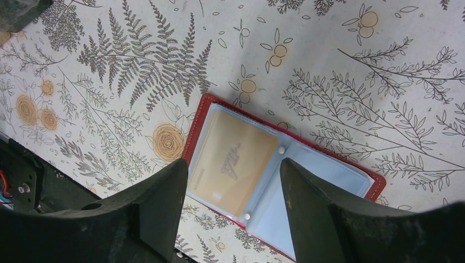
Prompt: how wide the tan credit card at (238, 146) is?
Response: around 57 millimetres

